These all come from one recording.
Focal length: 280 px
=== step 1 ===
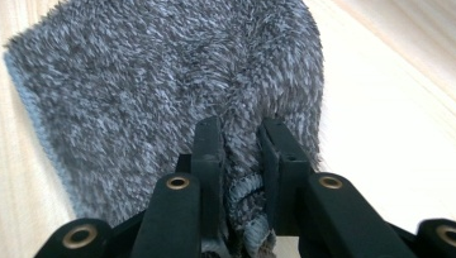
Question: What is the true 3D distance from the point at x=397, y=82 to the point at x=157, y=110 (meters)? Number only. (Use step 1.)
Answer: 0.12

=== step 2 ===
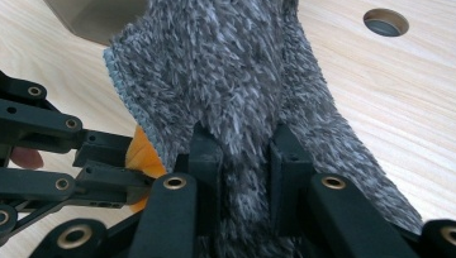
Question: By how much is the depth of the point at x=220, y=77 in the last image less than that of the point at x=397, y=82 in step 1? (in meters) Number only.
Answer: 0.06

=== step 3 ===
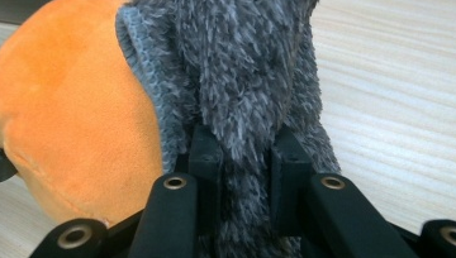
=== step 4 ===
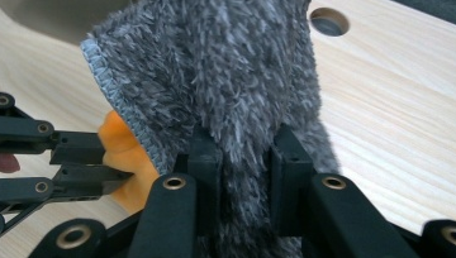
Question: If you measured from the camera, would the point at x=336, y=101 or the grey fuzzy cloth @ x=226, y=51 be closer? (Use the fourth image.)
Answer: grey fuzzy cloth @ x=226, y=51

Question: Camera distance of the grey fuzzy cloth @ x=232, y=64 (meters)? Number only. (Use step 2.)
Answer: 0.08

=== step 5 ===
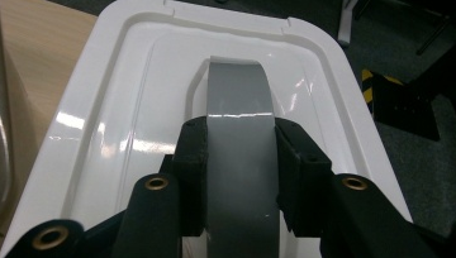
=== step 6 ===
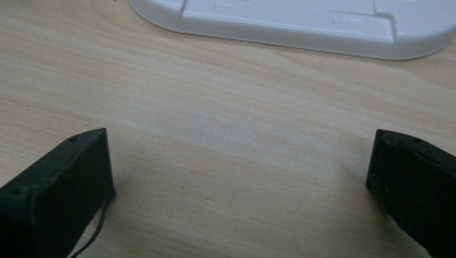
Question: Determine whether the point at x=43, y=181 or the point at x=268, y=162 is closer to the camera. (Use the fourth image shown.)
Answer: point at x=268, y=162

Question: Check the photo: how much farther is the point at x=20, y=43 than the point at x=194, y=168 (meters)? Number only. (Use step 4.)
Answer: 0.21

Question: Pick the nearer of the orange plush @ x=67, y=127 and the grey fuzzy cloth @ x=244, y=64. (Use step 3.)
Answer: grey fuzzy cloth

